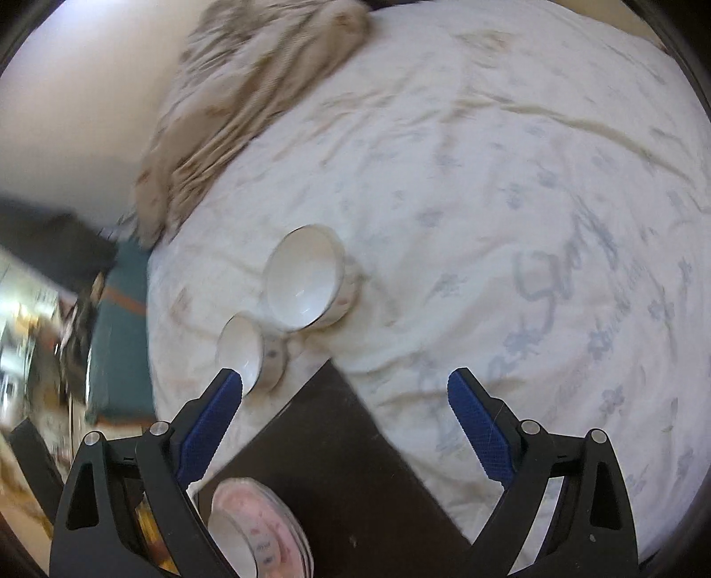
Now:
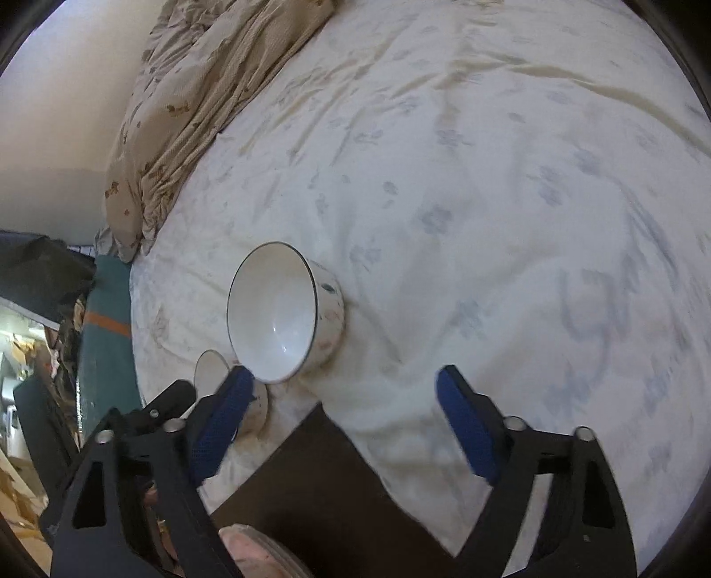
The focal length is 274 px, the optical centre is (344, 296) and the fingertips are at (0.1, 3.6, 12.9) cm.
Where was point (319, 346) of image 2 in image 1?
[338, 302]
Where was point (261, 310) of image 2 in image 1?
[295, 273]
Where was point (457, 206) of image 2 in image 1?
[446, 208]
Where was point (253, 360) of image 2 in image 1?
[284, 313]
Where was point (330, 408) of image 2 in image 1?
[340, 359]
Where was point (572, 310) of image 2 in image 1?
[524, 279]
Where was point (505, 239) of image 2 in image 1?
[478, 232]
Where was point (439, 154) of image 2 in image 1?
[436, 172]
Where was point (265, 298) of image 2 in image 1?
[299, 265]
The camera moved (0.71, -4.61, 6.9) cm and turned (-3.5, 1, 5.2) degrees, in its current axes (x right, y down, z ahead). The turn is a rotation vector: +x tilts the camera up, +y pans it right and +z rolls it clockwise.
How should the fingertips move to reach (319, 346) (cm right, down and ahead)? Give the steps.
Same point in image 1: (338, 302)
Lens distortion: small
Corrected for the turn = (338, 302) rotated by (3.5, -1, -5.2) degrees = (333, 286)
Parallax in y = 286 − 346 = -60 px
Pixels from centre = 286 − 296 = -10 px
Depth = (focal length × move down − pixels from centre × move ahead) ÷ parallax = (274 × (-4.61) − (-10) × 6.9) ÷ (-60) = (-1263.14 − (-69)) ÷ (-60) = -1194.14 ÷ (-60) = 19.9 cm
Right of the camera = (x − centre x) × depth ÷ focal length = (319 − 344) × 19.9 ÷ 274 = -1.8 cm
Down from the camera = (y − centre y) × depth ÷ focal length = (346 − 296) × 19.9 ÷ 274 = 3.6 cm
From the fingertips = (right, down, depth) − fingertips = (-1.8, 3.6, 19.9) − (0.1, 3.6, 12.9) = (-1.9, 0.0, 7.0) cm
Between the fingers? no
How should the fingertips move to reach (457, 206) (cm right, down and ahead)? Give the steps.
Same point in image 1: (446, 208)
Lens distortion: too large to triangulate
Depth by eye ≈ 17.7 cm
Right of the camera ≈ 8.1 cm
Down from the camera ≈ -6.5 cm
From the fingertips = (right, down, depth) − fingertips = (8.1, -6.5, 17.7) − (0.1, 3.6, 12.9) = (8.0, -10.1, 4.8) cm
Between the fingers? no
